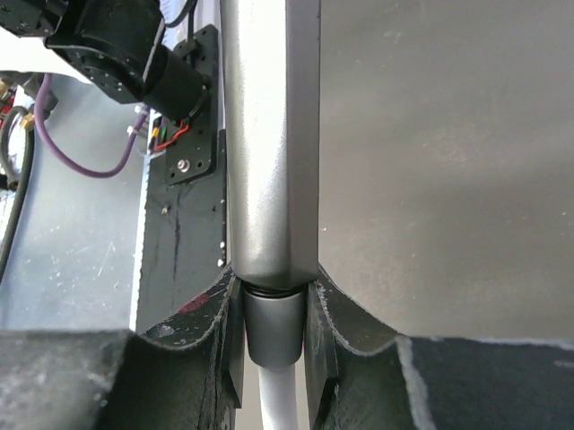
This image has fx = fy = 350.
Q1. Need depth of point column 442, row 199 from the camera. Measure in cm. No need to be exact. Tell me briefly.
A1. Along the camera's viewing axis, point column 442, row 199 is 24 cm out.

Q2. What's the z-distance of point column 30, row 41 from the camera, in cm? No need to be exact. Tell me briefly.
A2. Relative to the camera, point column 30, row 41 sits at a depth of 29 cm.

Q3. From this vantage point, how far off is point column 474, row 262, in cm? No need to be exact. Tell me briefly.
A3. Point column 474, row 262 appears at a camera distance of 22 cm.

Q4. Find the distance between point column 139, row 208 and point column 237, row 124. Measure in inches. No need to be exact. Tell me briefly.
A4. Straight-line distance, point column 139, row 208 to point column 237, row 124: 14 in.

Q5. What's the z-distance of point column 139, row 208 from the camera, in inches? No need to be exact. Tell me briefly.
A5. The estimated depth of point column 139, row 208 from the camera is 16 in.

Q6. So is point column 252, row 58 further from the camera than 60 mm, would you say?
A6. Yes.

